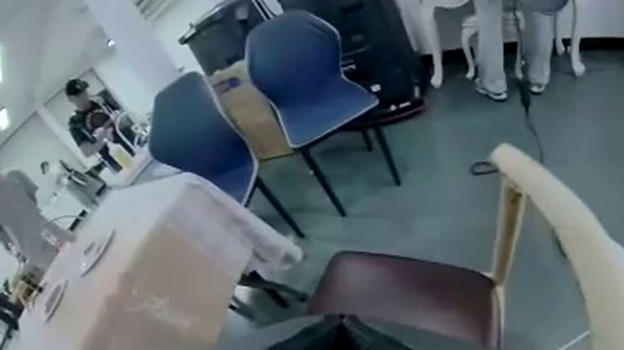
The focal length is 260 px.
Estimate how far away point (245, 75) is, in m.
1.444
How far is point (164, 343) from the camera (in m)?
0.438
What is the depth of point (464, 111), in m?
1.396
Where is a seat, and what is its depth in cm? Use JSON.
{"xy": [292, 50], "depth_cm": 108.9}
